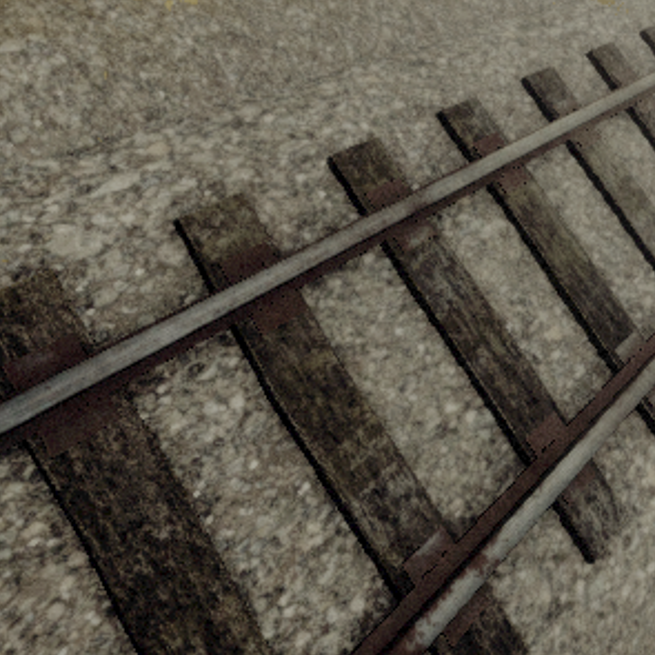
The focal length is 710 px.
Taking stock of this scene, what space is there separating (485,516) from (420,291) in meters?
1.14

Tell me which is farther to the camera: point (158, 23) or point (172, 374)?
point (158, 23)

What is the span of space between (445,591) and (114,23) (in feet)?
10.7

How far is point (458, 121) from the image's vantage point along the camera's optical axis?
4499 millimetres

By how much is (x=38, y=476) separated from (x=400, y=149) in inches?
107

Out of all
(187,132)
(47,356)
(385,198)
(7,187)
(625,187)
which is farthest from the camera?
(625,187)

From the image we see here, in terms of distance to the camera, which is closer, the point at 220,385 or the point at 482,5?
the point at 220,385

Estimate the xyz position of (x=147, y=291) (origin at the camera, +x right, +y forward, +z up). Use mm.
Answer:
(-800, 3117, 175)

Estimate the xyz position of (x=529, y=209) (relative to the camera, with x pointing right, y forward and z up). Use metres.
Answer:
(1.29, 4.55, 0.78)

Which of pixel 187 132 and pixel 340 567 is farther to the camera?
pixel 187 132

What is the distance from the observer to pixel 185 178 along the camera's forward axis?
11.2 ft

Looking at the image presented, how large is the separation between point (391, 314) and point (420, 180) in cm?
95

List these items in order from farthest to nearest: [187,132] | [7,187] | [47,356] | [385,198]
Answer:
[385,198] → [187,132] → [7,187] → [47,356]

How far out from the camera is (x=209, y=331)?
10.2ft

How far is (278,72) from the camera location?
163 inches

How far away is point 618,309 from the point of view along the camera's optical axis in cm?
464

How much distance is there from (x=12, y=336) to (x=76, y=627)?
1061 mm

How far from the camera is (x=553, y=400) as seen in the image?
13.4 feet

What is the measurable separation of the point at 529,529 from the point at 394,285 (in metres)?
1.33

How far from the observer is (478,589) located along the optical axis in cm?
322

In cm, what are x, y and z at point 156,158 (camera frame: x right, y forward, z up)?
(-85, 341, 85)

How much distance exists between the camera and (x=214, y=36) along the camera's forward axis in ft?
13.0

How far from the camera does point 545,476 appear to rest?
3651mm
